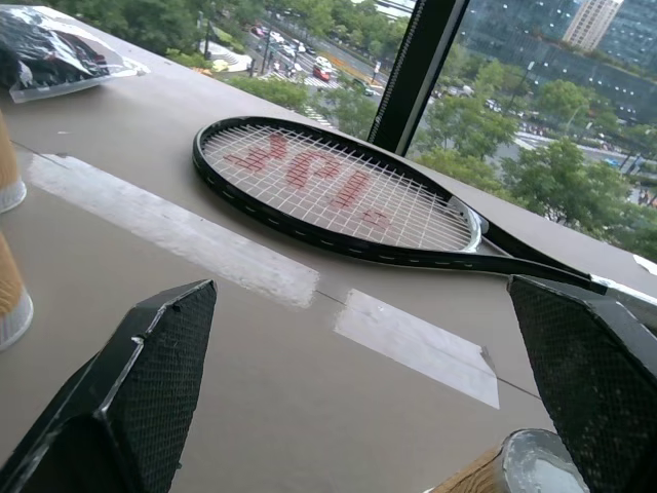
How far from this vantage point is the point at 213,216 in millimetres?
354

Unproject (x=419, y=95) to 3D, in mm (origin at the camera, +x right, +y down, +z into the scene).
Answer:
(165, -261, 696)

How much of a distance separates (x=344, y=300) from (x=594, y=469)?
0.798ft

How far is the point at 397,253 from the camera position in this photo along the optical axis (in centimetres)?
34.8

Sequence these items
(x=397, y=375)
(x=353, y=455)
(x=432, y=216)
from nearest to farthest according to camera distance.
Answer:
(x=353, y=455)
(x=397, y=375)
(x=432, y=216)

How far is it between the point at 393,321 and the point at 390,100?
20.45 inches

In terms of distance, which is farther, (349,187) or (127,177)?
(349,187)

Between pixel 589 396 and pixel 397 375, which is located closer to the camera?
pixel 589 396

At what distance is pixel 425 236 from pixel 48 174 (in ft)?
1.124

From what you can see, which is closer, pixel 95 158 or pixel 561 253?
pixel 95 158

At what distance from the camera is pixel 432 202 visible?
46.0 cm

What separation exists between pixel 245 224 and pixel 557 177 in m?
1.136

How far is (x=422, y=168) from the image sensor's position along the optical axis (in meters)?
0.534

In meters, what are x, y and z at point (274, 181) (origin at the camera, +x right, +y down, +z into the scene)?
(-0.049, -0.067, 0.413)

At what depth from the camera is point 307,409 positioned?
233mm

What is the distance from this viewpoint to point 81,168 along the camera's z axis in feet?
1.174

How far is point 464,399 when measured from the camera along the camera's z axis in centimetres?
26.8

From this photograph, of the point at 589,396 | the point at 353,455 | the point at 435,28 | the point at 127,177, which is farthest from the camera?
the point at 435,28

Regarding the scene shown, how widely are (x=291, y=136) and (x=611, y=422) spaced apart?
0.469 metres

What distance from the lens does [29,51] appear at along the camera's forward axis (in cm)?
41.5

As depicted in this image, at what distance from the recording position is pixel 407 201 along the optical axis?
449mm

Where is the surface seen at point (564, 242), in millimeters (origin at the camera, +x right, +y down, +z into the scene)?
(292, -5, 489)

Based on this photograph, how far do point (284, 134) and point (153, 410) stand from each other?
46.0 centimetres
